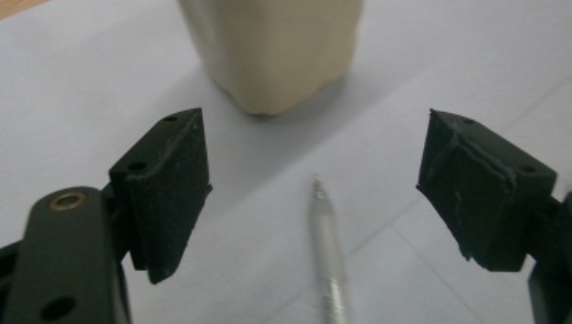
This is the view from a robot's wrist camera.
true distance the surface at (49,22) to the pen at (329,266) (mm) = 276
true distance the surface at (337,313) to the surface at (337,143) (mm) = 90
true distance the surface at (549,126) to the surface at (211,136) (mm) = 195
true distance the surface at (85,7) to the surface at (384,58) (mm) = 234
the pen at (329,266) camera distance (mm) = 159
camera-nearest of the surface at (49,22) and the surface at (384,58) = surface at (384,58)
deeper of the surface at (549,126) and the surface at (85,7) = surface at (85,7)
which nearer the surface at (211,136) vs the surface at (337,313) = surface at (337,313)
